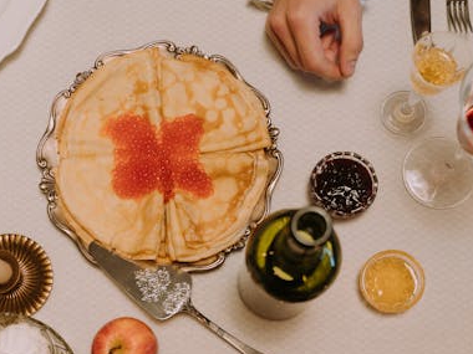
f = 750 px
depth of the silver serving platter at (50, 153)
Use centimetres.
approx. 86.1 cm

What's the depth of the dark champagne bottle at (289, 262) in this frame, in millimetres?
approx. 716 mm

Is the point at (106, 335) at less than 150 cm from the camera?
yes

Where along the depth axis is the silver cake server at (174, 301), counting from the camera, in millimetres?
approx. 832 mm

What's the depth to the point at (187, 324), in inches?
approx. 33.3 in

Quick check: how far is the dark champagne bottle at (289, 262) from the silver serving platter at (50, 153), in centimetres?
approx. 32.0 cm

